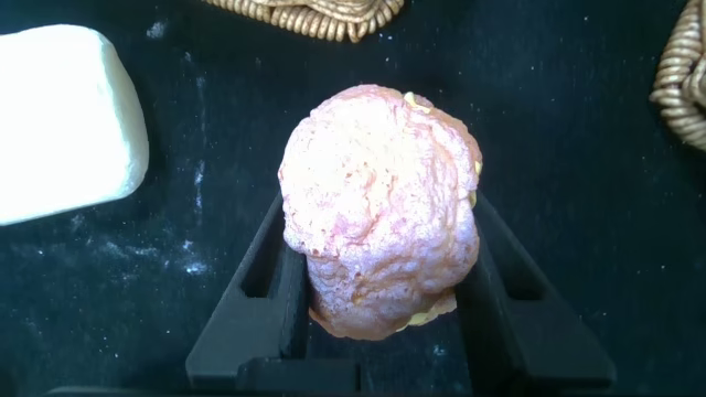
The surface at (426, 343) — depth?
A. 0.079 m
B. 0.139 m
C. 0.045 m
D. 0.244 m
B.
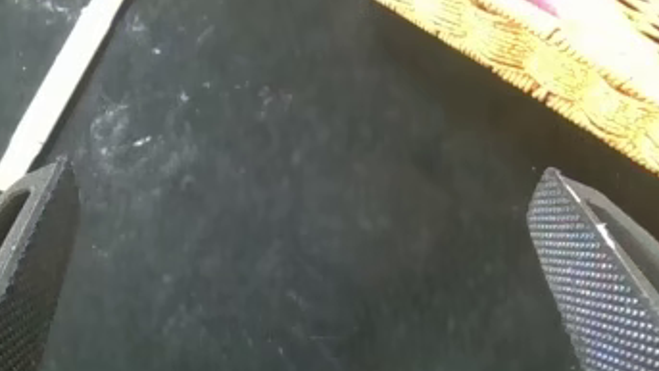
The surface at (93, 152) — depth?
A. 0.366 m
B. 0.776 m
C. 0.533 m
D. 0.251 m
A.
